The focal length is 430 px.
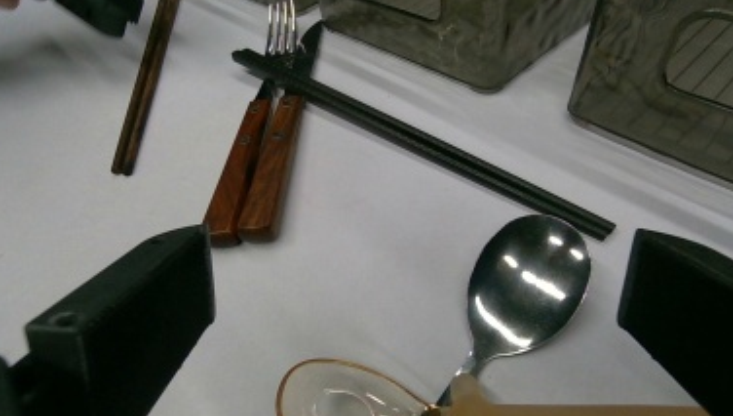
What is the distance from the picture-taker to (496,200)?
18.0 cm

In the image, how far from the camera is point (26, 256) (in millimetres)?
197

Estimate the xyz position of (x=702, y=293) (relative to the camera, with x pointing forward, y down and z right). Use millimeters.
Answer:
(68, 14, 55)

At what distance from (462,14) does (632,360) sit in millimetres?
167

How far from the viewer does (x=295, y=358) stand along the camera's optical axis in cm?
14.7

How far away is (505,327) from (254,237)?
0.103 meters

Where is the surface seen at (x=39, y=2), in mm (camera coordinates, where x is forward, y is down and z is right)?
(432, -208, -332)

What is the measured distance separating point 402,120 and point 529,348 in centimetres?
13.3

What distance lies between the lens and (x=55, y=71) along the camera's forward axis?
32.3 cm

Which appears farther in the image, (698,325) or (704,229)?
(704,229)

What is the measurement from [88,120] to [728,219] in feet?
1.113

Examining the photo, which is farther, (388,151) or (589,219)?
(388,151)

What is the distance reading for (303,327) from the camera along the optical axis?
15.4cm

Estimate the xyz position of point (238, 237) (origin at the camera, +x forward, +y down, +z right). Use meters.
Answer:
(0.183, 0.013, -0.055)

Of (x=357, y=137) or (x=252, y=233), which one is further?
(x=357, y=137)

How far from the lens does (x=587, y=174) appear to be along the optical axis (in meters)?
0.183

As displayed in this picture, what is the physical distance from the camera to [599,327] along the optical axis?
0.455ft

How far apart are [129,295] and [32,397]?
0.015m

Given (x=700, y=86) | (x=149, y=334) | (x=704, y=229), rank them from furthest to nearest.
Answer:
(x=700, y=86)
(x=704, y=229)
(x=149, y=334)

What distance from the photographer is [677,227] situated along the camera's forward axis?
6.28 inches

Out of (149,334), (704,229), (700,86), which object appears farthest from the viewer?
(700,86)

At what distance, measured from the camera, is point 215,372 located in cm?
14.7

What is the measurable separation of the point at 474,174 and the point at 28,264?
8.09 inches
